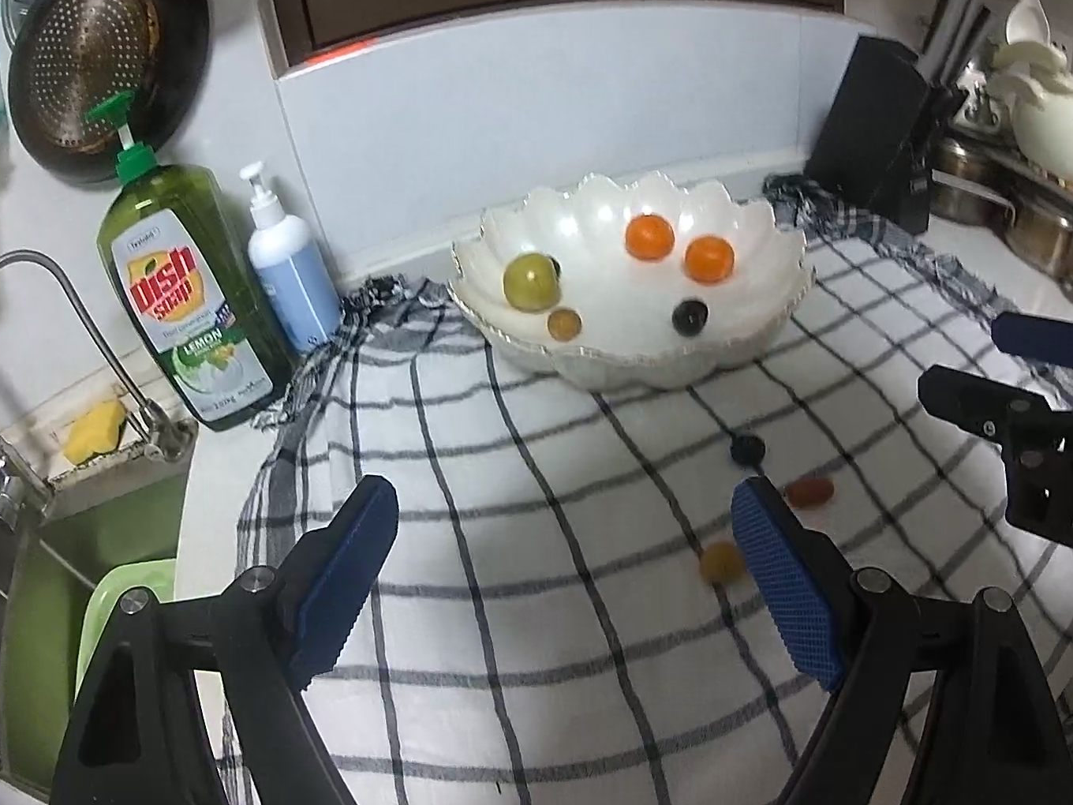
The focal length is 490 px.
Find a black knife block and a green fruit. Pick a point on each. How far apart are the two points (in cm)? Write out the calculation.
Black knife block: at (886, 115), depth ~ 39.7 cm
Green fruit: at (531, 282), depth ~ 39.0 cm
Gap across the image ~ 43.0 cm
Depth gap = 39.7 - 39.0 = 0.7 cm
Total distance = sqrt(gap across the image**2 + depth gap**2) = sqrt(43.0**2 + 0.7**2) = 43.0 cm
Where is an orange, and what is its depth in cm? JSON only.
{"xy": [649, 236], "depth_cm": 44.0}
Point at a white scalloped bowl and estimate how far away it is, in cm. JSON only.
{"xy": [623, 297], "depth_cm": 42.1}
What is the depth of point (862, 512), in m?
0.24
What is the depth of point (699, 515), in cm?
25.8
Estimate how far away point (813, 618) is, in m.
0.07
